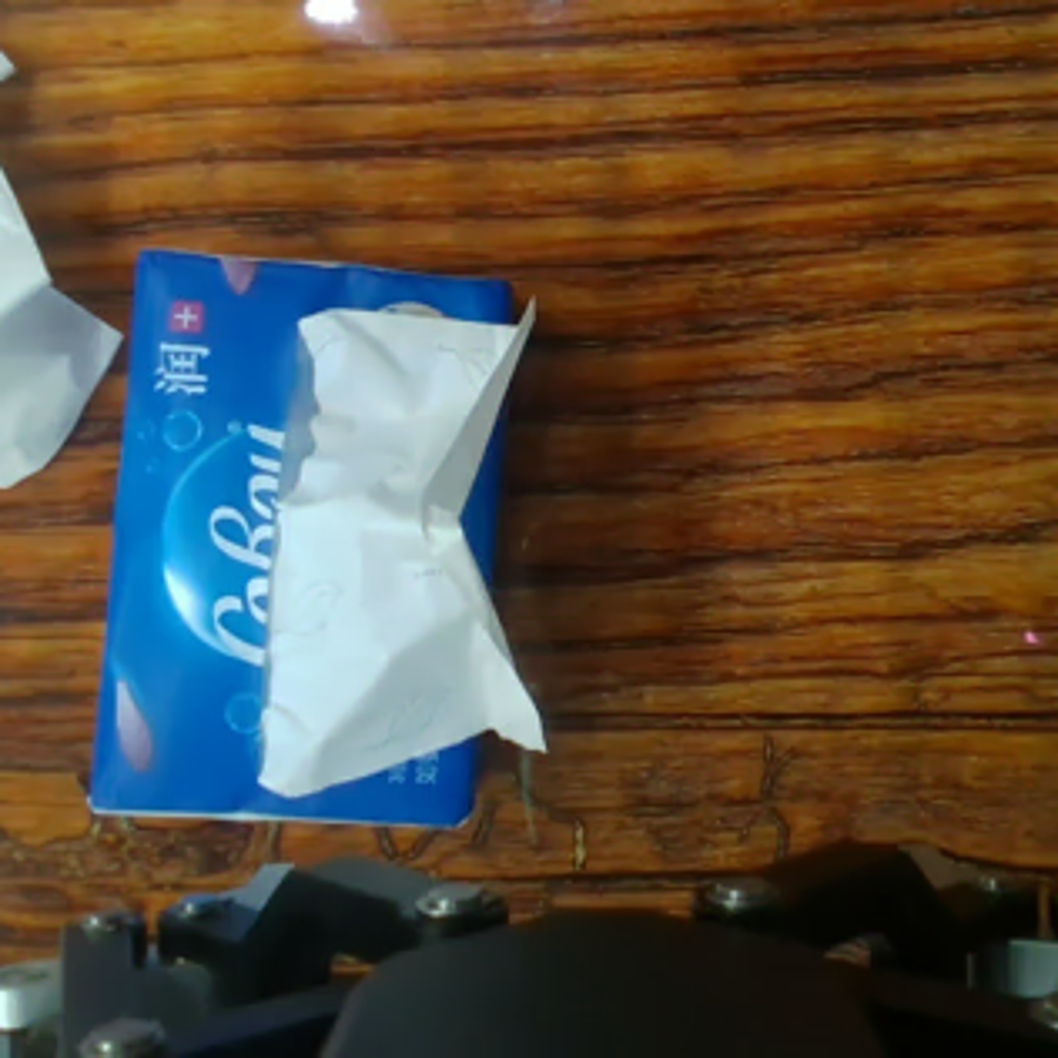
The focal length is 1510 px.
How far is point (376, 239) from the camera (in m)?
0.42
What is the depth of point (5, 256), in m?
0.39
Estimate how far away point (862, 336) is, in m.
0.42
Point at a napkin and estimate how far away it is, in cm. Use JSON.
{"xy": [390, 657], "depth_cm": 35.9}
